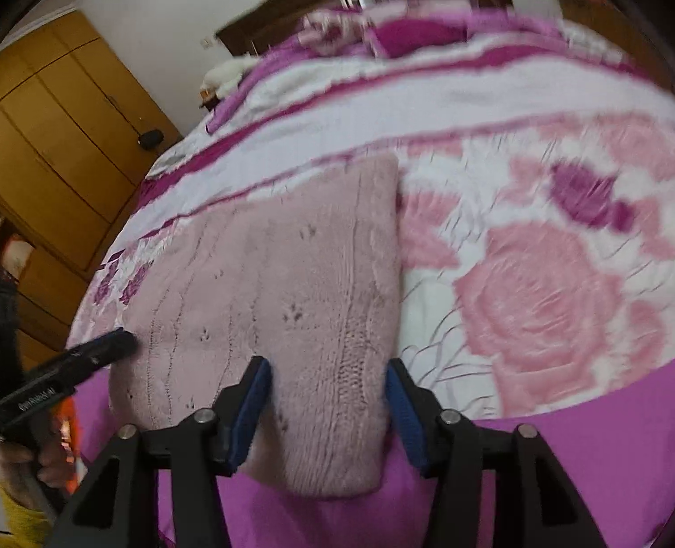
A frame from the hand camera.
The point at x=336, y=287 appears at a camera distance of 13.6 cm.
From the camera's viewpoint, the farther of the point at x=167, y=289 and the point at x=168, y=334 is the point at x=167, y=289.
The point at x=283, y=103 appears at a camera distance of 58.9 cm.
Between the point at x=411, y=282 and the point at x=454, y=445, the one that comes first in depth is the point at x=454, y=445.
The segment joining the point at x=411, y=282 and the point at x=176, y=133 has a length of 274.8 cm.
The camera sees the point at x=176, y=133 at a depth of 199.2 cm.
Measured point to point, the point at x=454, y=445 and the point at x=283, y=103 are 73.7 cm apart.
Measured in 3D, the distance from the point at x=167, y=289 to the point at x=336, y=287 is 15.8 cm.
